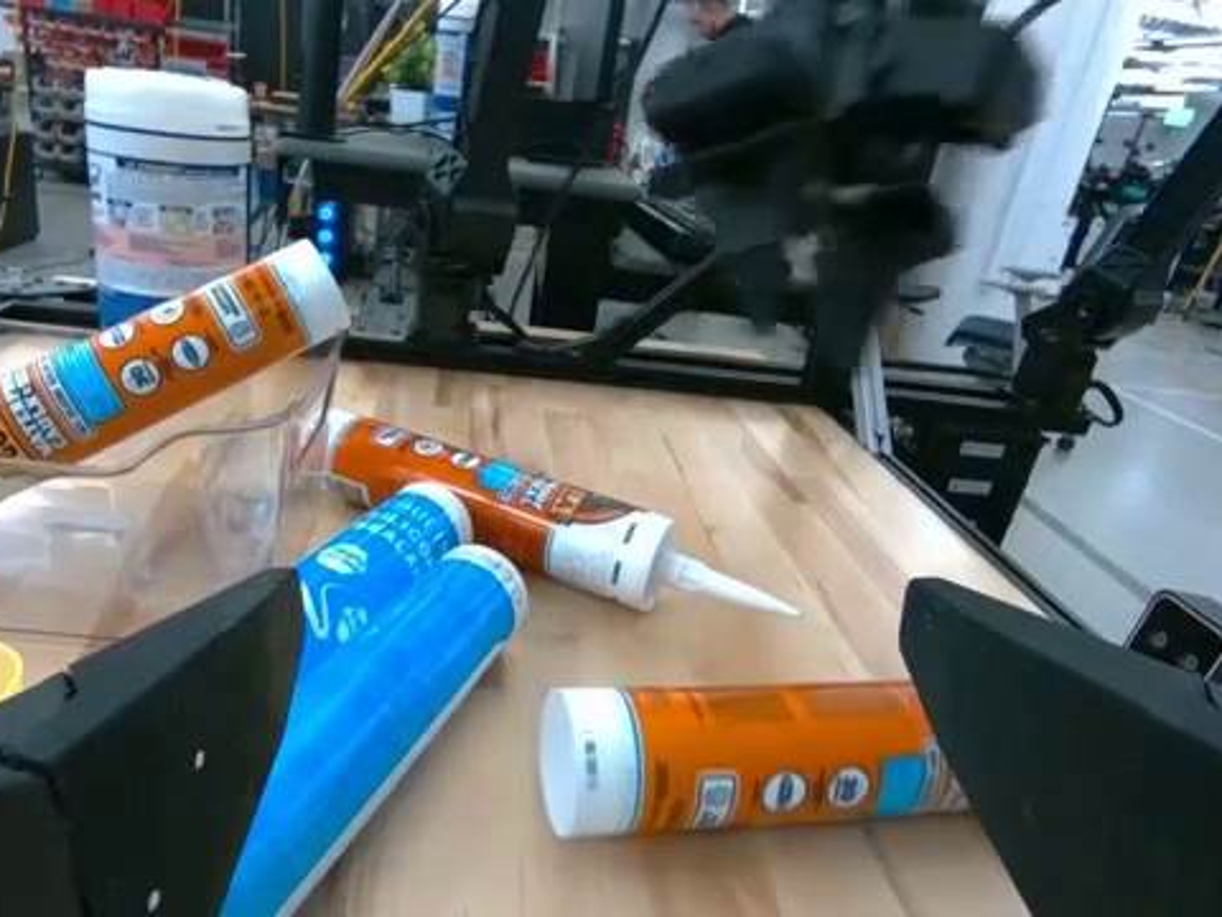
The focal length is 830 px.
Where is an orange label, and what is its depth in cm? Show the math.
Pixel: (813, 752)
Edges: (790, 687), (798, 822)
Apparent size = √((798 - 790)² + (822 - 687)²) = 135 px
True size ≈ 4.5 cm
Depth = focal length · true size / apparent size = 830 · 4.5 / 135 = 27.7 cm
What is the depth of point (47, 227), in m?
3.72
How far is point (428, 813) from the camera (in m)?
0.28
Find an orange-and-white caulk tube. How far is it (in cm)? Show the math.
Pixel: (574, 536)
Edges: (543, 571), (572, 487)
Apparent size = √((572 - 543)² + (571 - 487)²) = 89 px
True size ≈ 4.7 cm
Depth = focal length · true size / apparent size = 830 · 4.7 / 89 = 43.8 cm
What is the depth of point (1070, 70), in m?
3.12
